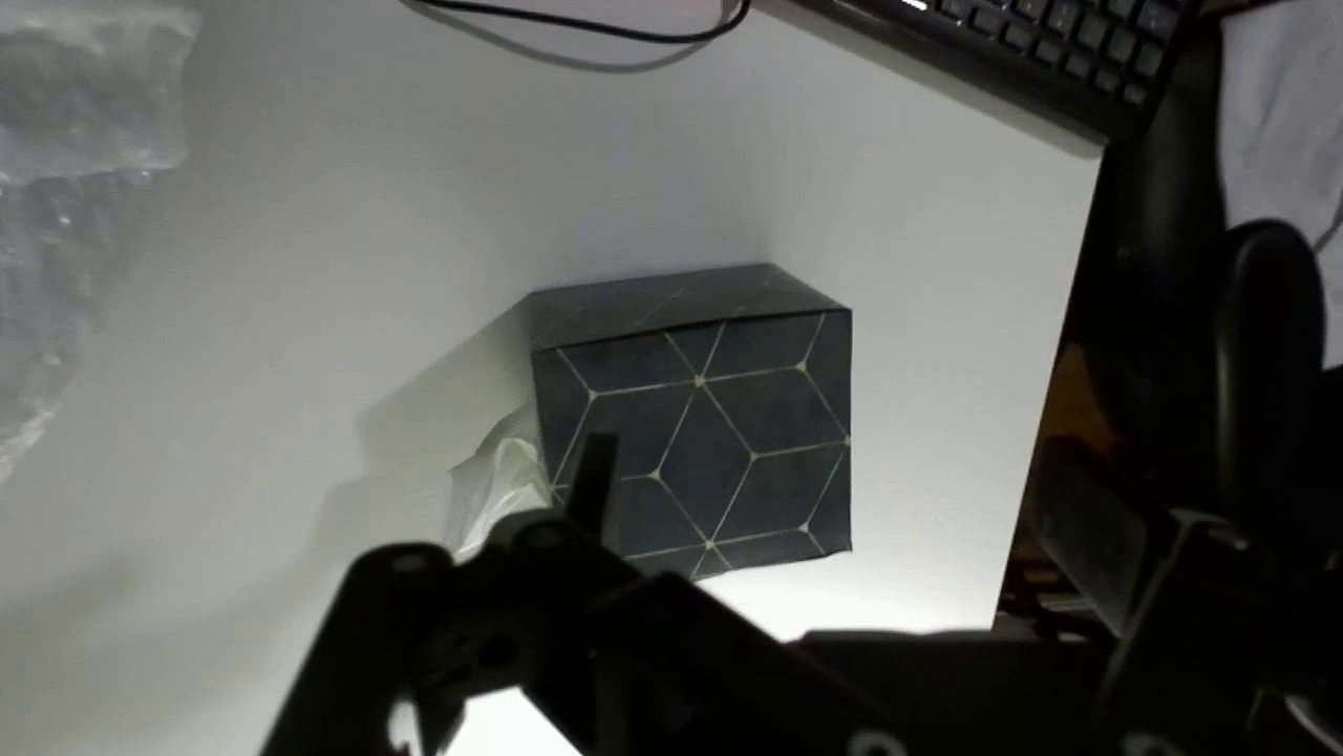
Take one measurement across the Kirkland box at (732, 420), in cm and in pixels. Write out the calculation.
Physical span ≈ 12.6 cm
Opposite edges: (542, 443), (848, 406)
Span in the image = √((848 − 542)² + (443 − 406)²) = 308 px
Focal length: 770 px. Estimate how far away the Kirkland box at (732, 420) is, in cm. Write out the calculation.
Distance = focal length × physical span / span in the image = 770 × 12.6 / 308 = 31.5 cm
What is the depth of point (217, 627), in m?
0.417
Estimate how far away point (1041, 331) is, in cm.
45.8
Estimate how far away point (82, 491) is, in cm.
38.2
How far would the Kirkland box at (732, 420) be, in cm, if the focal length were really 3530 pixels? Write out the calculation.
Distance = focal length × physical span / span in the image = 3530 × 12.6 / 308 = 144.4 cm
